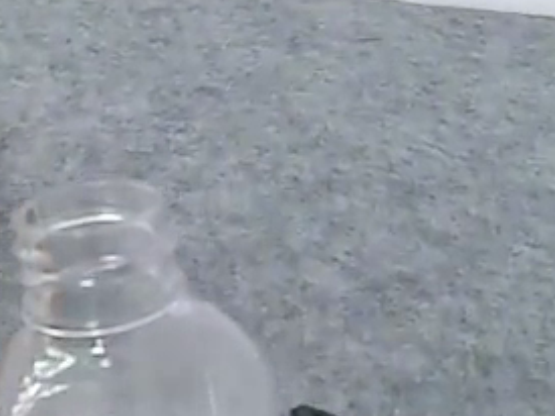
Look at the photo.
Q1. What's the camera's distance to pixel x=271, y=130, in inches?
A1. 15.1 in

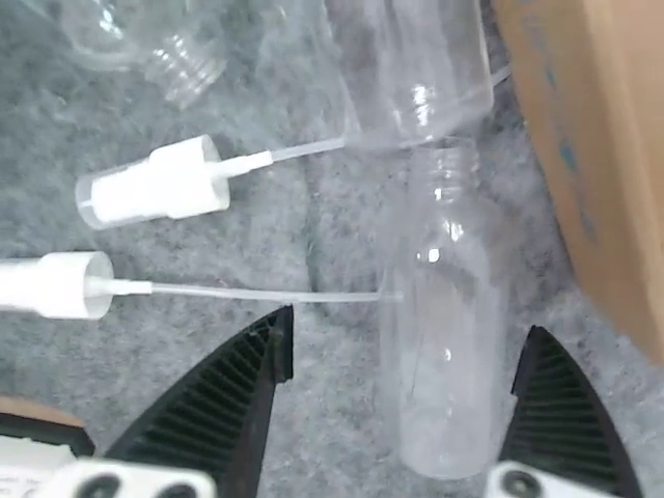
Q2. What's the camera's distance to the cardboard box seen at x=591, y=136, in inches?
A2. 4.3 in

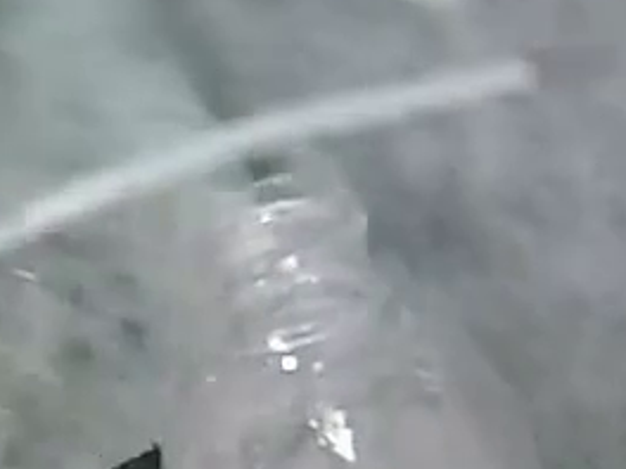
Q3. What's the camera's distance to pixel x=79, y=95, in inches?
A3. 5.5 in

